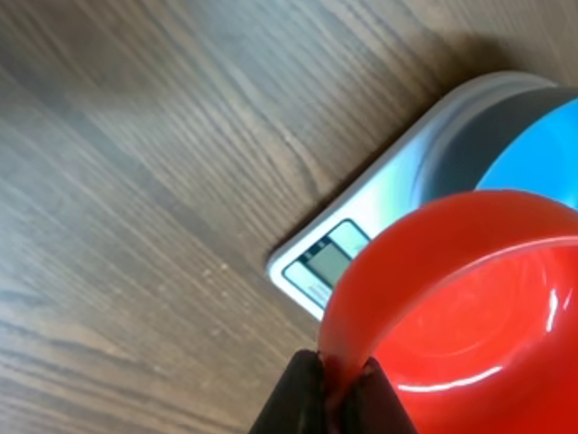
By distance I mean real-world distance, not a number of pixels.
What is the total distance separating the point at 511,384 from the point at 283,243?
21.9cm

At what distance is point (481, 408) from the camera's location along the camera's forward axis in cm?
12.8

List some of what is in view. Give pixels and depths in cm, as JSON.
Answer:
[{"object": "empty scoop", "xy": [510, 325], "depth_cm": 12.4}]

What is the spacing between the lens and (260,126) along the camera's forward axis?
30.9cm

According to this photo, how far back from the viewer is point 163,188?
0.308 meters

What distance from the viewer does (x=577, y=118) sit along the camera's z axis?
12.07 inches

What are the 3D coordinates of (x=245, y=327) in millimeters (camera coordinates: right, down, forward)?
(-27, 72, 366)

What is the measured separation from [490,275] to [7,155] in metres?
0.247

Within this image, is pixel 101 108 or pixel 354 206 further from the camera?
pixel 354 206

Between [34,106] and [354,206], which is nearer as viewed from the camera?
[34,106]

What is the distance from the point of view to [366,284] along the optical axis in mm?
94

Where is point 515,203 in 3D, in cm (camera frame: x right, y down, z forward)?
(4.0, -0.2, 9.4)

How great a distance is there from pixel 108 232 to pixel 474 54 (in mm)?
244

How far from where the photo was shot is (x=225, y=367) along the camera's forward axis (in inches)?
14.77

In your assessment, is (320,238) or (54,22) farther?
(320,238)

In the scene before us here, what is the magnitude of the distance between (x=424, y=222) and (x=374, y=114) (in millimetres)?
242

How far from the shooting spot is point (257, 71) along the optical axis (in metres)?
0.295

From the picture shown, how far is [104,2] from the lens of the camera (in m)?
0.261
